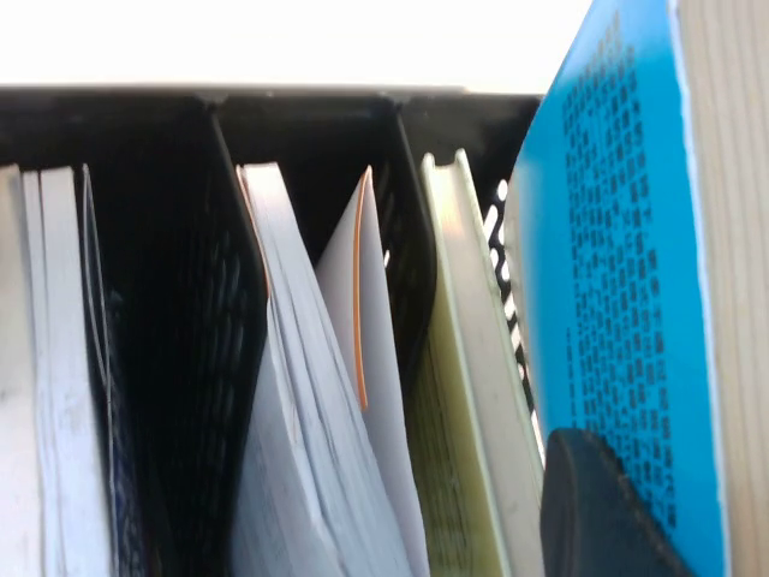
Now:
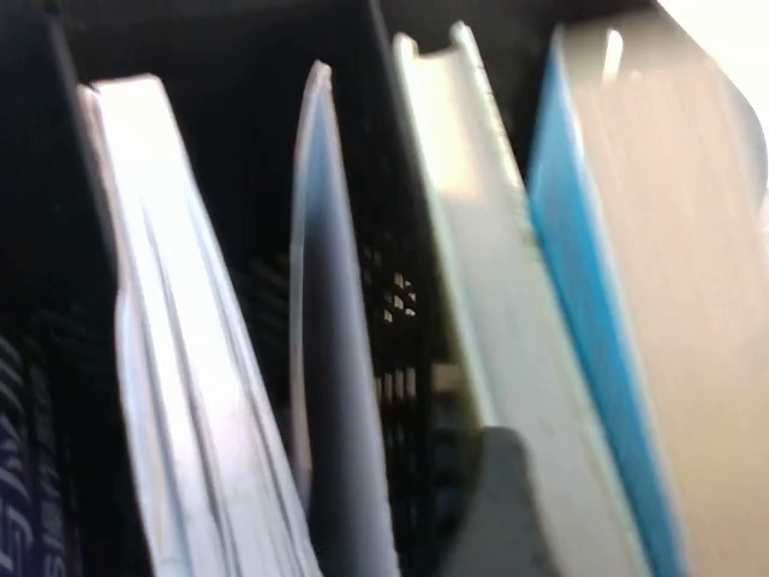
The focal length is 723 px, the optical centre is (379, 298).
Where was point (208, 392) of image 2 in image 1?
[315, 359]
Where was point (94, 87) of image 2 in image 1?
[244, 168]
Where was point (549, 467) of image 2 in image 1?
[483, 421]
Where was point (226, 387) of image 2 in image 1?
[324, 358]
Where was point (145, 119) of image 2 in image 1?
[272, 191]
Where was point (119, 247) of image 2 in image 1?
[265, 270]
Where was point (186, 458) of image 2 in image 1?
[306, 393]
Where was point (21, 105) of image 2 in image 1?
[170, 158]
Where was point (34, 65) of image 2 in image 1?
[192, 138]
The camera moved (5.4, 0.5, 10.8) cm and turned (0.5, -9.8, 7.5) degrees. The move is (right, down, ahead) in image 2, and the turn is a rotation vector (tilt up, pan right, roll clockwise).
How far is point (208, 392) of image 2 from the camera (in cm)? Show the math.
Match in image 1: (315, 359)
Lens distortion: small
Without the rotation = (315, 359) rotated by (-0.5, 9.8, -7.5) degrees = (448, 365)
Parallax in x = 448 - 208 = 240 px
Pixels from centre = 448 - 379 = 69 px
Depth = (focal length * move right - pixels from centre * move ahead) / parallax = (723 * 5.4 - 69 * 10.8) / 240 = (3904.2 - 745.2) / 240 = 3159 / 240 = 13.2 cm
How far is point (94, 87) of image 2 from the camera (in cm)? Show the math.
Match in image 1: (244, 168)
Lens distortion: small
Without the rotation = (244, 168) rotated by (-0.5, 9.8, -7.5) degrees = (354, 187)
Parallax in x = 354 - 94 = 260 px
Pixels from centre = 354 - 379 = -25 px
Depth = (focal length * move right - pixels from centre * move ahead) / parallax = (723 * 5.4 - (-25) * 10.8) / 260 = (3904.2 - (-270)) / 260 = 4174.2 / 260 = 16.1 cm
